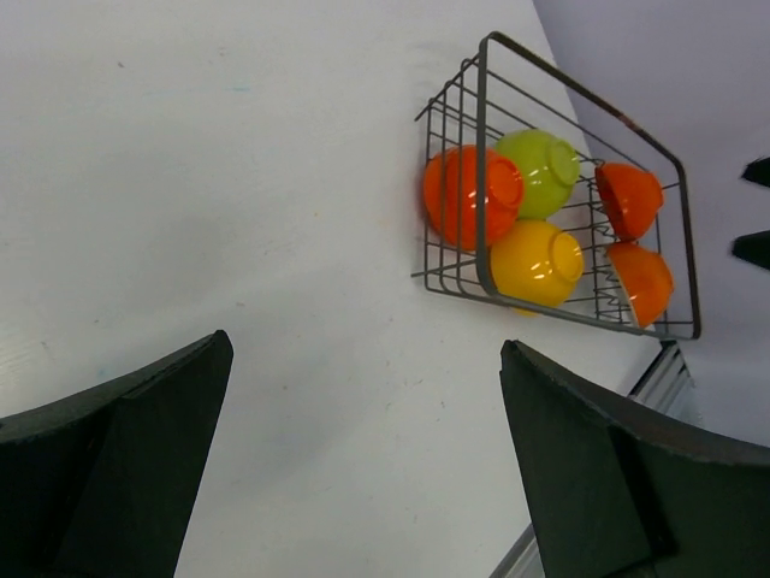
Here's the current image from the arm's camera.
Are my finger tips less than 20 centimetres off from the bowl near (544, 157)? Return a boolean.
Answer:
False
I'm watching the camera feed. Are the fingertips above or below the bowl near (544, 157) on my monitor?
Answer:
Below
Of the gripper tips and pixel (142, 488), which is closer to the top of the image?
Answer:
The gripper tips
